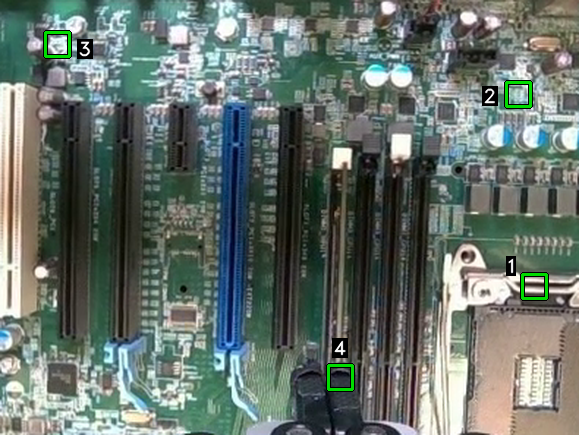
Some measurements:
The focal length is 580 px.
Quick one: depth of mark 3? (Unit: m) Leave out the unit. 0.221
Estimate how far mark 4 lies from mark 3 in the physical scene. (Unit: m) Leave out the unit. 0.166
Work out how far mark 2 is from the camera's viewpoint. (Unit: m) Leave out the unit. 0.218
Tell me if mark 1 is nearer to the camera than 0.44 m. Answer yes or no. yes
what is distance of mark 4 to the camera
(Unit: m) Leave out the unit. 0.149
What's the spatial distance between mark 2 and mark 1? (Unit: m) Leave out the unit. 0.072
